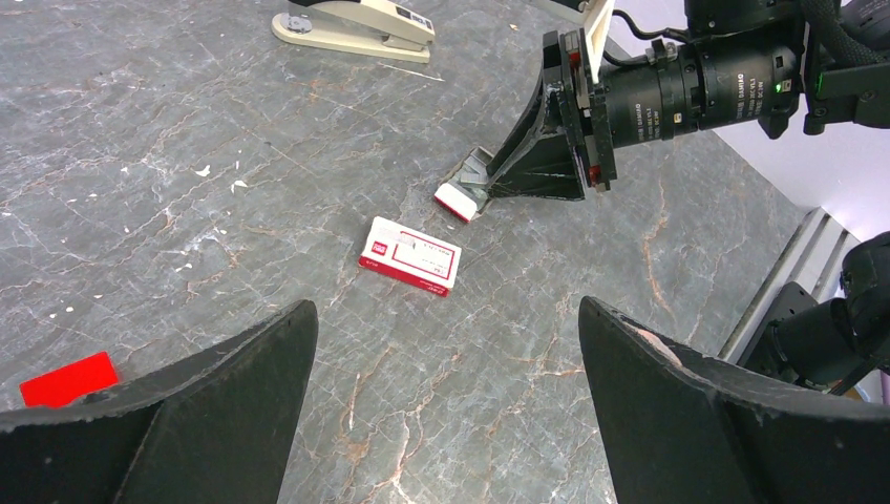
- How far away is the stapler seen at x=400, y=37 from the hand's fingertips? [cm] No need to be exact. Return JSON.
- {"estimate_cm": 38}
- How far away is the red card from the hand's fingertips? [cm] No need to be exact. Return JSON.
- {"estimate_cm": 18}
